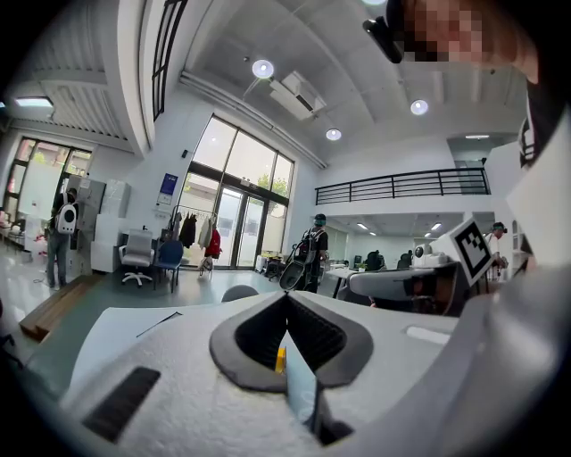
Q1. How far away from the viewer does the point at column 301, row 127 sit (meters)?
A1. Approximately 4.83 meters.

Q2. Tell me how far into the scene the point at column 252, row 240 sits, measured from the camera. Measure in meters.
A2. Approximately 4.28 meters.

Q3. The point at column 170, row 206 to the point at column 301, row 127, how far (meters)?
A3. Approximately 5.38 meters.

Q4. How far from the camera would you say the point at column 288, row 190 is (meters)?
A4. Approximately 5.33 meters.

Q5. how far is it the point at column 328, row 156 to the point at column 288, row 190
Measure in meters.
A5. Approximately 2.61 meters.

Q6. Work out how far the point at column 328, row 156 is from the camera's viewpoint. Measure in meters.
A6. Approximately 5.70 meters.

